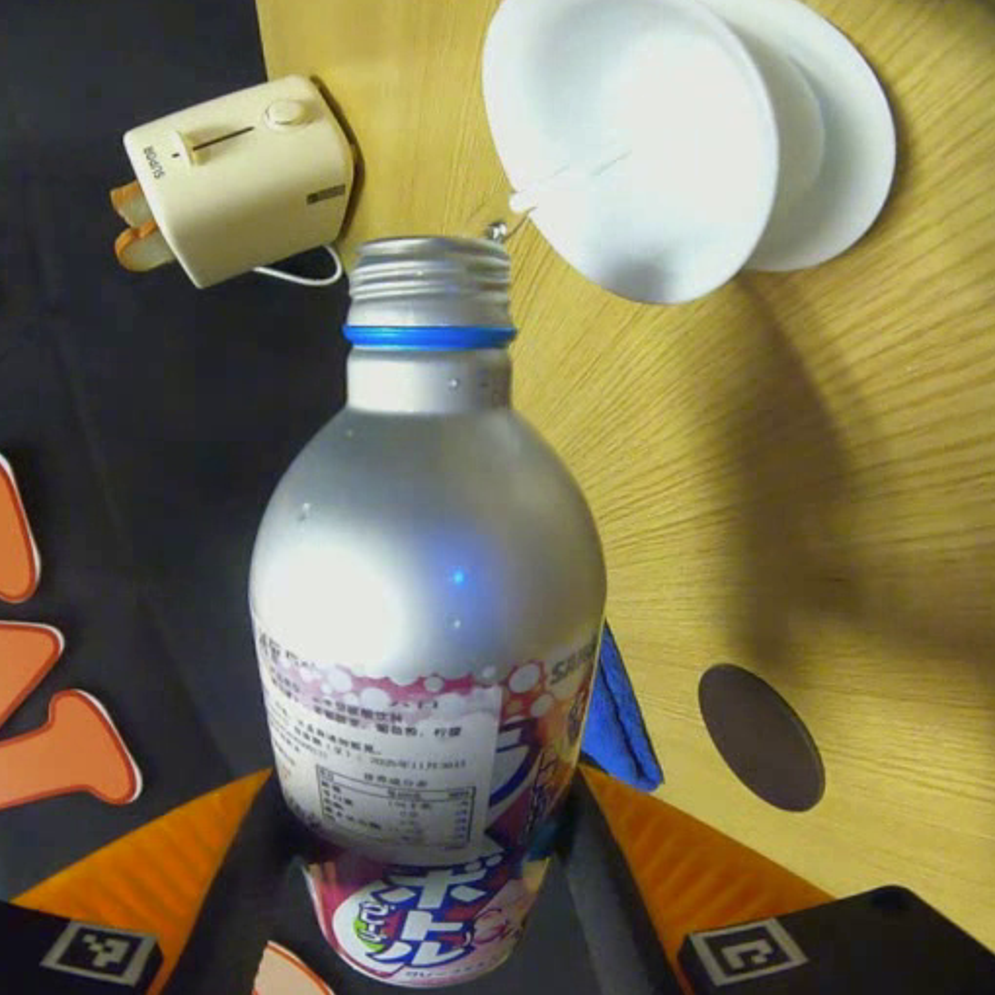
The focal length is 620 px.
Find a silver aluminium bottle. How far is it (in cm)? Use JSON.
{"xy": [426, 570], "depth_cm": 8.2}
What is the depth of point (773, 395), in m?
0.154
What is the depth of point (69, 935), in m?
0.062
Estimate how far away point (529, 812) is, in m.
0.101
